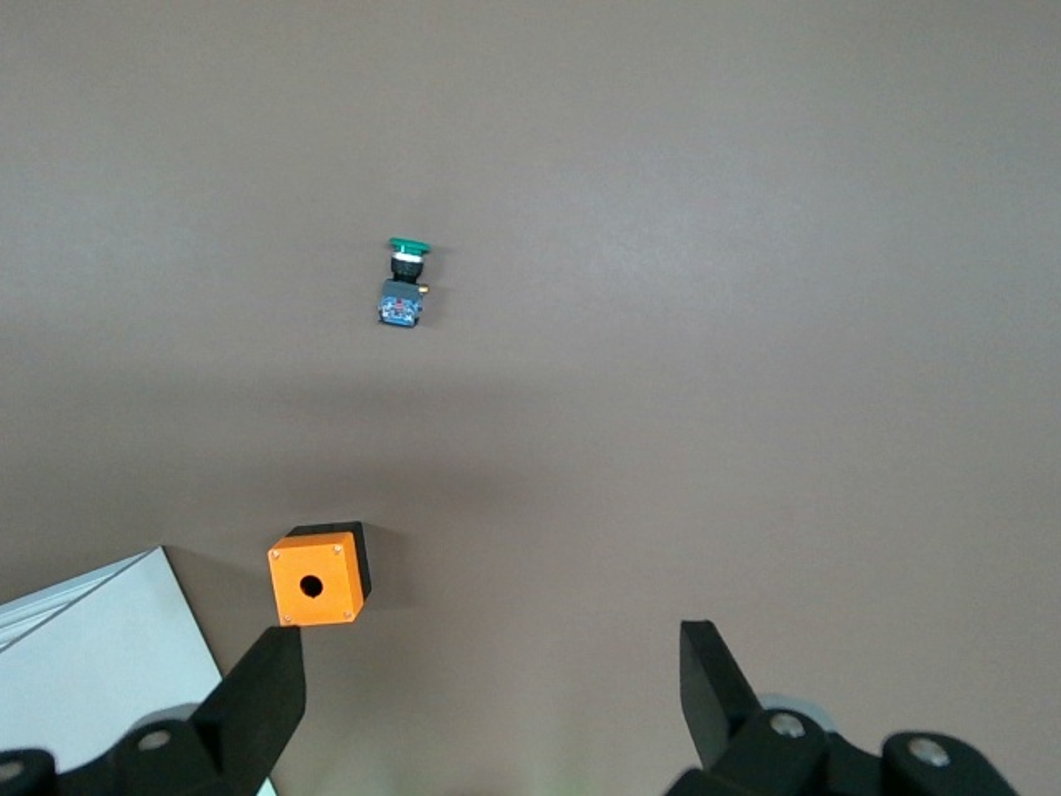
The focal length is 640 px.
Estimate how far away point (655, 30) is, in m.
0.572
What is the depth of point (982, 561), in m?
0.647
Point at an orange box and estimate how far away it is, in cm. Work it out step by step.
Position in the image: (319, 564)
Opposite edges: (316, 526), (324, 622)
Apparent span = sqrt((324 - 316)**2 + (622 - 526)**2) = 96 px
Physical span ~ 9.2 cm
Depth = focal length * physical span / apparent span = 640 * 9.2 / 96 = 61.3 cm
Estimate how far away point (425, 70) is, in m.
0.581
